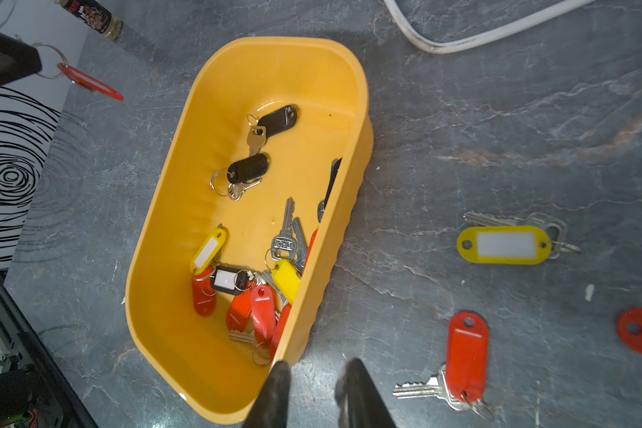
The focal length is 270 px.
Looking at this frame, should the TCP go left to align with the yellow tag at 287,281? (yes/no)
Yes
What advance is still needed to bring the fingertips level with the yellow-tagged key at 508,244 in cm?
7.8 cm
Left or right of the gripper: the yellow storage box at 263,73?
Left
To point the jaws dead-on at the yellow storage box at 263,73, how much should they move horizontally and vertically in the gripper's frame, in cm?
Left by 5.0 cm / up by 8.7 cm
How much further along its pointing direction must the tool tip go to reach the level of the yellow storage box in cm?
19.4 cm
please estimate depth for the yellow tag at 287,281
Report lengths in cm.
22.2 cm
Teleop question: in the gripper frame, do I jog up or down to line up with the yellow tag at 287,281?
Down
